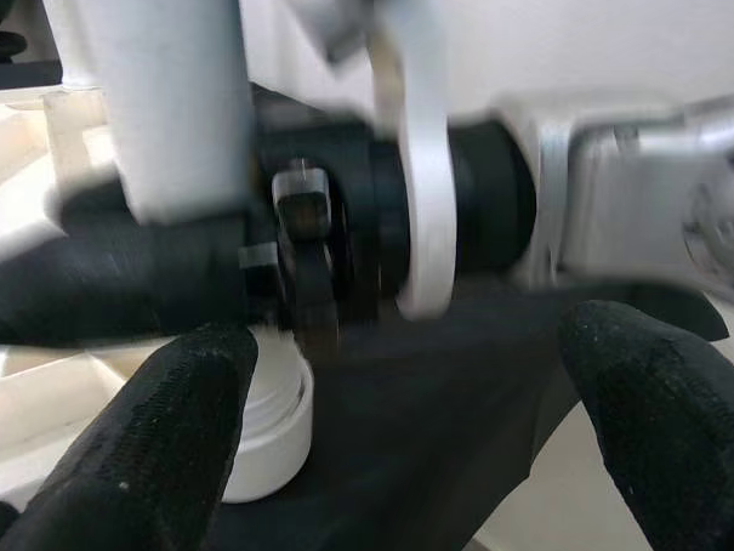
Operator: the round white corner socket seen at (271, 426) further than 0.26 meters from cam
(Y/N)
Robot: N
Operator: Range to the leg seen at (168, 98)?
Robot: about 10.7 centimeters
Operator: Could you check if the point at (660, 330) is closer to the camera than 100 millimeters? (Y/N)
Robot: Y
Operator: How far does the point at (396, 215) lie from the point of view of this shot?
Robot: about 11.3 centimeters
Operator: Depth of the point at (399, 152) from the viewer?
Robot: about 11.5 centimeters
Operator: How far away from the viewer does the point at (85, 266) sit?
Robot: about 10.6 centimeters
